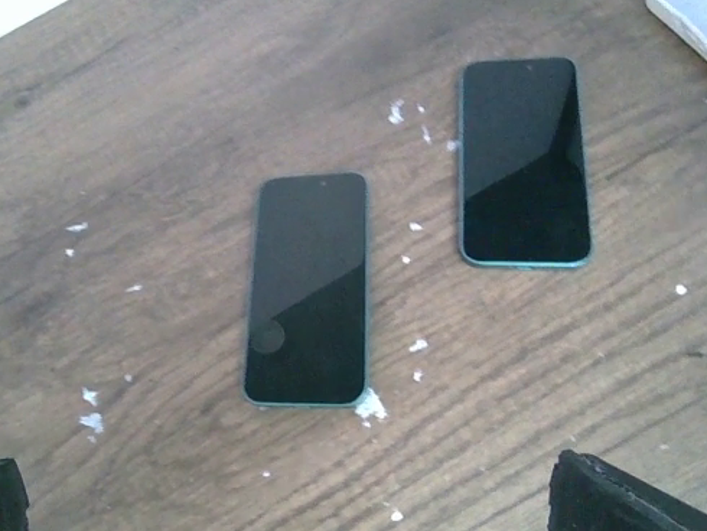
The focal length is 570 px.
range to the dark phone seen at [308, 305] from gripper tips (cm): 23.9
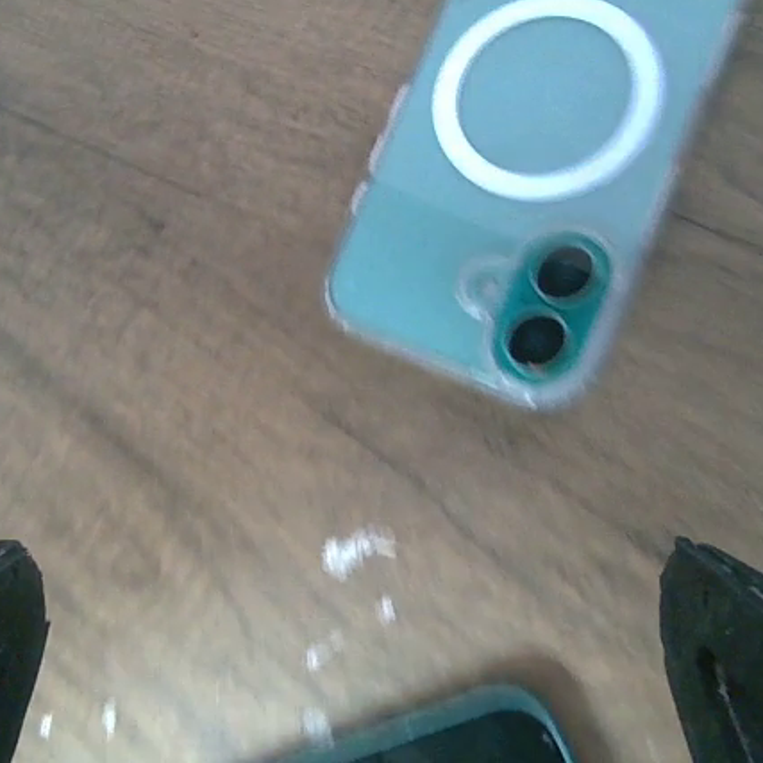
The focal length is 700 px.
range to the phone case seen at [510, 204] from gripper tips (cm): 11.3
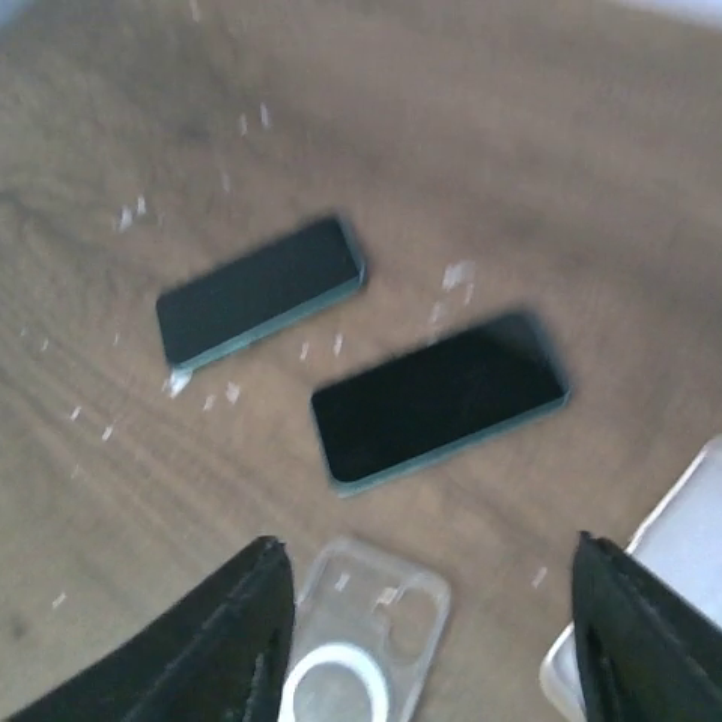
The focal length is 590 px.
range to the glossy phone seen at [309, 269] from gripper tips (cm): 33.0
